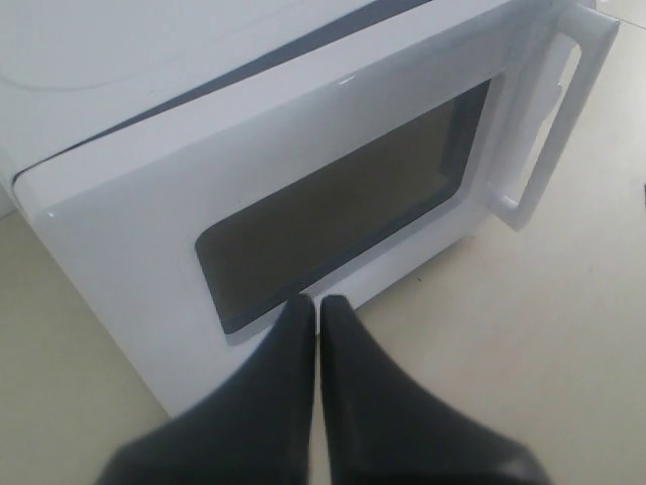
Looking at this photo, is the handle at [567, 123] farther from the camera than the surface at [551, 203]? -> no
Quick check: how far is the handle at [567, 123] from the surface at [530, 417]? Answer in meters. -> around 0.22 m
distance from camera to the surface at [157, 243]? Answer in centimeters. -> around 24 cm
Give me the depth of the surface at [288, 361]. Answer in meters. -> around 0.08 m
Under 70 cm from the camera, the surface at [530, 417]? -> yes
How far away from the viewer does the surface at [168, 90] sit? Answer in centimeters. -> around 24 cm
